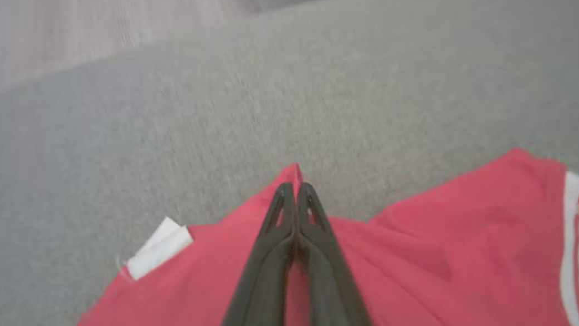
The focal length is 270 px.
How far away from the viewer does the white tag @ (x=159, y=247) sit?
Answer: 0.150 m
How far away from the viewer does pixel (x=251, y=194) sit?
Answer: 0.163 m
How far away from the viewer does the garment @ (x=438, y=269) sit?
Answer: 0.134 m
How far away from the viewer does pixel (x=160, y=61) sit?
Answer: 0.215 m
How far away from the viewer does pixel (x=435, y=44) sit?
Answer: 0.209 m
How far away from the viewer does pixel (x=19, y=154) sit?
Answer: 0.185 m
